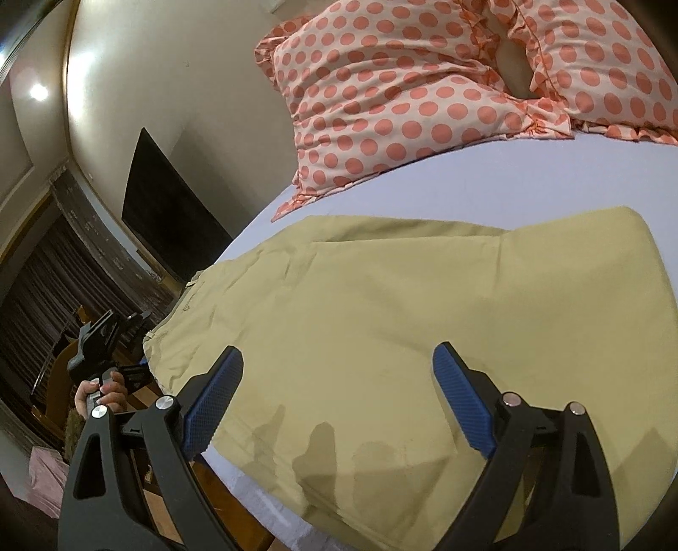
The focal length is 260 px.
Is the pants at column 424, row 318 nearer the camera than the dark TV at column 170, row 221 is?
Yes

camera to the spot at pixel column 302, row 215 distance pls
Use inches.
16.5

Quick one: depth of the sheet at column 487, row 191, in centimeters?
20.4

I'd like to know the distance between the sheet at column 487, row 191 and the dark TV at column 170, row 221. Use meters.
1.128

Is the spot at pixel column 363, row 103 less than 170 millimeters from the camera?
No

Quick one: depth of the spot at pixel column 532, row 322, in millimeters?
106

